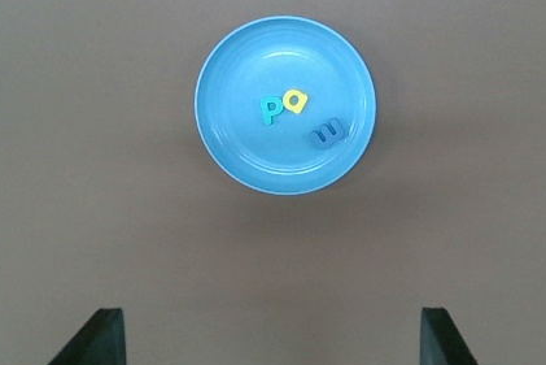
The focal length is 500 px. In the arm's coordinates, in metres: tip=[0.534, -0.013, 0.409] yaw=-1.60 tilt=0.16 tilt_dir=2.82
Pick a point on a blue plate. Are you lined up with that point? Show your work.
Blue plate: at (285, 104)
Where the gripper would land: (313, 95)
Gap right in the picture ≈ -0.032 m
Gap up in the picture ≈ -0.009 m
Picture right, in the arm's axes = (cos(yaw), sin(yaw)) = (cos(-1.60), sin(-1.60)) = (-0.029, -1.000)
Picture up, in the arm's axes = (-sin(yaw), cos(yaw)) = (1.000, -0.029)
Move = gap right * picture right + gap up * picture up = -0.032 * (-0.029, -1.000) + (-0.009) * (1.000, -0.029) = (-0.008, 0.032) m
New position = tip + move = (0.534, -0.013) + (-0.008, 0.032) = (0.526, 0.019) m
Length of the move = sqrt((-0.008)^2 + 0.032^2) = 0.033 m
Lined up (within 0.02 m)? 0.033 >= 0.02, so no
